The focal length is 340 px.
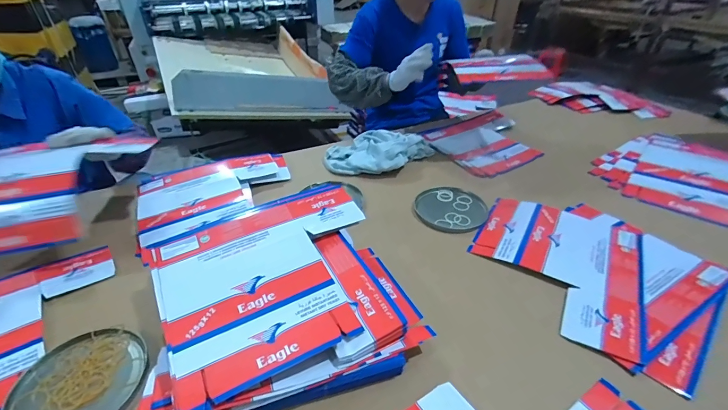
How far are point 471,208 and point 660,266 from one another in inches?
14.87

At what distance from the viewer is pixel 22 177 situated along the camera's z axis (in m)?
0.601

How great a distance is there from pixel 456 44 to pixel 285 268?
1145mm

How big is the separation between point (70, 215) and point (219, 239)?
0.331 m

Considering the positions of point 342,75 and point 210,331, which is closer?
point 210,331

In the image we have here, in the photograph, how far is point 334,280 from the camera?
52.3 cm

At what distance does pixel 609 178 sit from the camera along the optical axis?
907mm

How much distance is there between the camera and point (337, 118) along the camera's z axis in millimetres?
2182

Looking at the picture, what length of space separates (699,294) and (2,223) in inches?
47.42

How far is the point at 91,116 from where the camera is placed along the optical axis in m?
0.896

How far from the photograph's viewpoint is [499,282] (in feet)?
2.236

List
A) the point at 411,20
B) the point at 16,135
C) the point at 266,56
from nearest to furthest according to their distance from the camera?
the point at 16,135, the point at 411,20, the point at 266,56

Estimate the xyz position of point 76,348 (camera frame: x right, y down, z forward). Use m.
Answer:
(-0.438, 0.219, 0.493)

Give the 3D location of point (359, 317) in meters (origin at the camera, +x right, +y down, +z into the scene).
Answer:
(-0.007, 0.160, 0.477)

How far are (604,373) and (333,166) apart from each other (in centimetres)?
72.3

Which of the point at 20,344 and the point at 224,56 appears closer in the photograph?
the point at 20,344

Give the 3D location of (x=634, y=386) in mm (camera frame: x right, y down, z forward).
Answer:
(437, 295, 562)

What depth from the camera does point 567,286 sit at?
1.994ft

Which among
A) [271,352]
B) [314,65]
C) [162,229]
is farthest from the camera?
[314,65]

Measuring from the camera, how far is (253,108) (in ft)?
6.395

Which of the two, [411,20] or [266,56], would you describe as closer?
[411,20]

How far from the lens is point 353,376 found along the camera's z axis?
446mm

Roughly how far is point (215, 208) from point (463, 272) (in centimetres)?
57.2
